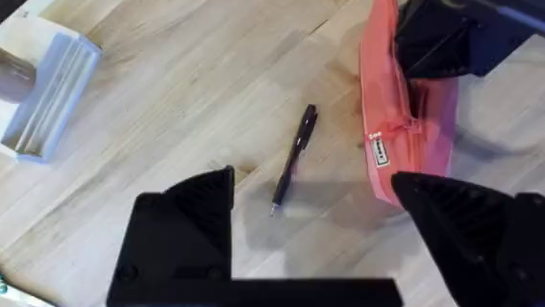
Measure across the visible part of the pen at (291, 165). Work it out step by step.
Real size ≈ 14.0 cm
Edges: (274, 214), (314, 105)
Size in pixels = √((314 - 274)² + (214 - 105)²) = 116 px
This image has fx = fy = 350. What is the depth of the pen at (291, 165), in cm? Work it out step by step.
Distance from the camera = focal length · real size / size in pixels = 350 · 14.0 / 116 = 42.2 cm
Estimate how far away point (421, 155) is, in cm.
32.2
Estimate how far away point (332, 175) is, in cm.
41.7
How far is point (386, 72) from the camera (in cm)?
34.3
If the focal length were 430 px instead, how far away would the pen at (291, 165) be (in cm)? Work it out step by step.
Distance from the camera = focal length · real size / size in pixels = 430 · 14.0 / 116 = 51.9 cm
